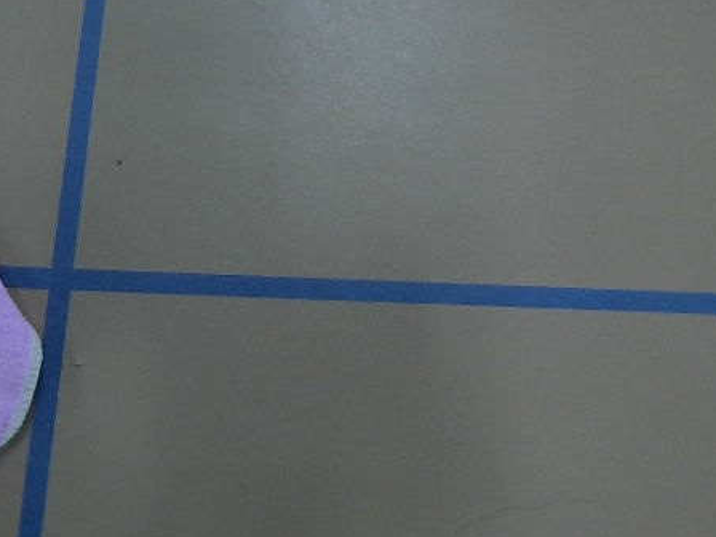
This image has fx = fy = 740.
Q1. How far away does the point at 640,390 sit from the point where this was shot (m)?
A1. The point at 640,390 sits about 0.345 m away.

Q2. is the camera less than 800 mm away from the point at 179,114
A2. yep

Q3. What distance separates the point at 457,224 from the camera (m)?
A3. The depth is 0.353 m.

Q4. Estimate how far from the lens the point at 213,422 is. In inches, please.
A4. Depth: 12.8 in.

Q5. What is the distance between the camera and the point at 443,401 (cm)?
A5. The camera is 33.6 cm from the point at 443,401.

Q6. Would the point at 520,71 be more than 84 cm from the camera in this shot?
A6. nope

